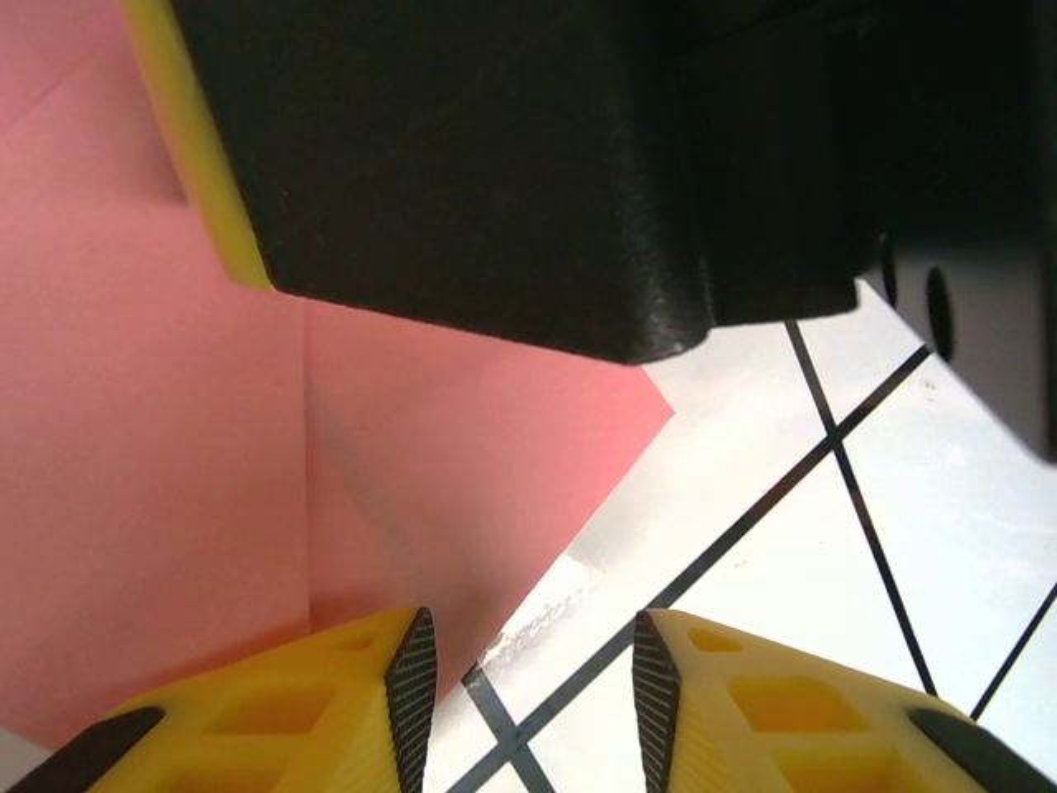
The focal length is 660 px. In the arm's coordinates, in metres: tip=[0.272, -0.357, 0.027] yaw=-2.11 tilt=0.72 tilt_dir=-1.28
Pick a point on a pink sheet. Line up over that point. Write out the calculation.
Pink sheet: at (240, 470)
Spot straight below the gripper: (481, 609)
Gap right in the image: about -0.038 m
Gap up in the image: about 0.024 m
Image right, in the arm's axes = (cos(yaw), sin(yaw)) = (cos(-2.11), sin(-2.11)) = (-0.513, -0.858)
Image up, in the arm's axes = (-sin(yaw), cos(yaw)) = (0.858, -0.513)
Move = gap right * image right + gap up * image up = -0.038 * (-0.513, -0.858) + 0.024 * (0.858, -0.513) = (0.040, 0.020) m
Target = tip + move = (0.272, -0.357) + (0.040, 0.020) = (0.312, -0.337) m
Distance to move = sqrt(0.040^2 + 0.020^2) = 0.045 m
Lined up to begin with (within 0.02 m)? 0.045 >= 0.02, so no
